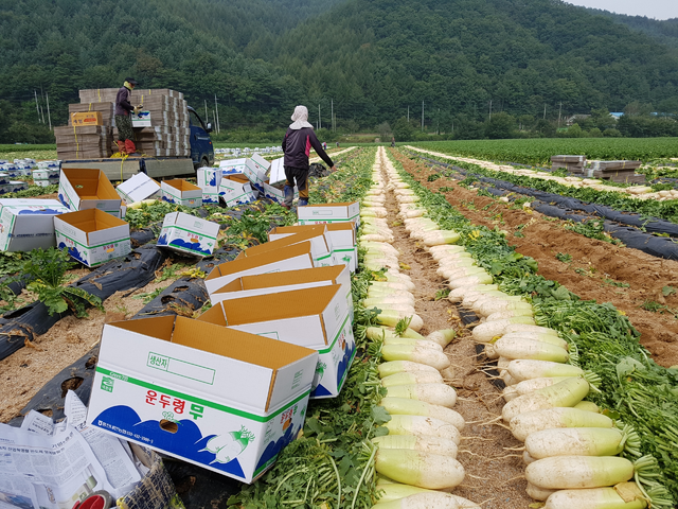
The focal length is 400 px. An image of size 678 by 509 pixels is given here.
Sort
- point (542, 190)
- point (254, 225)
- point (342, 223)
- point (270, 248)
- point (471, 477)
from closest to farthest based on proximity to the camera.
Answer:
1. point (471, 477)
2. point (270, 248)
3. point (342, 223)
4. point (254, 225)
5. point (542, 190)

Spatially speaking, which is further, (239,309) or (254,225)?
(254,225)

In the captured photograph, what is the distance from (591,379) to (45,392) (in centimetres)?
364

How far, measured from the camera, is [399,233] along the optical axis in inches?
328

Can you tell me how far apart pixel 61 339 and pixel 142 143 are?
9854 mm

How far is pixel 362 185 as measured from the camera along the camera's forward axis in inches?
510

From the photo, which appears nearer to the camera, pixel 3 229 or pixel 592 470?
pixel 592 470

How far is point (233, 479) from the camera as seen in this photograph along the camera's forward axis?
2080mm

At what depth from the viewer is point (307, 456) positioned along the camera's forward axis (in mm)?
2033

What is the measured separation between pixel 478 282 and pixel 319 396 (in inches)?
114

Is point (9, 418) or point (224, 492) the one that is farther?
point (9, 418)

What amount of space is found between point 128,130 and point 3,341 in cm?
936

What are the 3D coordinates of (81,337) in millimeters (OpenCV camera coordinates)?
(-2544, 820, 3902)

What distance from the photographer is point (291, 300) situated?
2715mm

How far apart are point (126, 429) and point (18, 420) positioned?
1.01m

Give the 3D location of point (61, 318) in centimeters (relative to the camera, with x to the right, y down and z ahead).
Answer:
(-292, 68, 417)

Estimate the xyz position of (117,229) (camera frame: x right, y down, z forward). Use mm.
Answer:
(-3107, -349, 5539)

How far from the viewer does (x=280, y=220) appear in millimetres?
8078

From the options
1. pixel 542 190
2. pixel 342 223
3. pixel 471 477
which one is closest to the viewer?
pixel 471 477

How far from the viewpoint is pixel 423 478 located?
2088 mm

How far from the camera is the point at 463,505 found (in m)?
1.96

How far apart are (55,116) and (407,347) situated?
73102 mm

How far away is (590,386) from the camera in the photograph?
264cm
